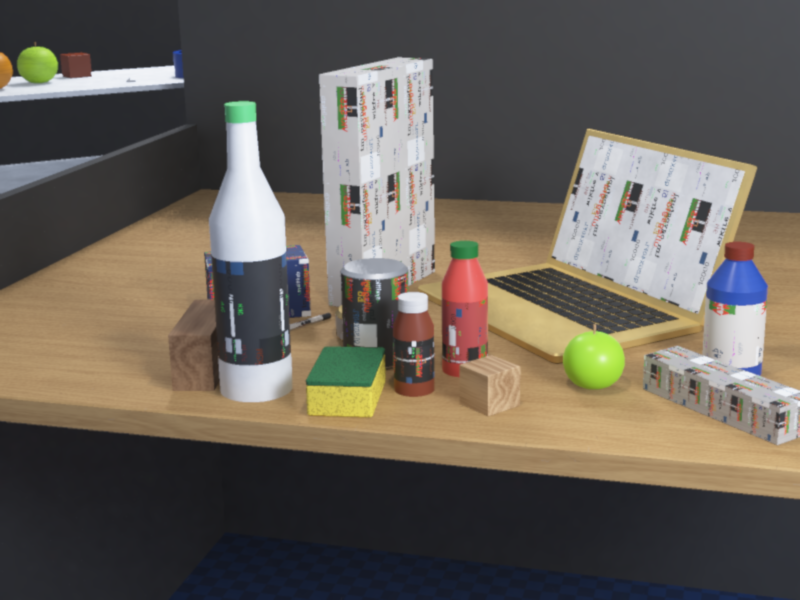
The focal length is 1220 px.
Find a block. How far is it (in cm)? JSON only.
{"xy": [195, 349], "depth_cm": 127.1}
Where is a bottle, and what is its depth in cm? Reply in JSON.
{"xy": [736, 310], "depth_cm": 125.8}
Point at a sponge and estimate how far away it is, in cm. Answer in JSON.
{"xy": [346, 382], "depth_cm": 119.6}
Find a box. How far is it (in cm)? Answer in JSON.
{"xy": [724, 393], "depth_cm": 116.6}
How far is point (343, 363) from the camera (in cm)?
124.4
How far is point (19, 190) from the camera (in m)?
1.698
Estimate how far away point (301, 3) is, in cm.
210.9
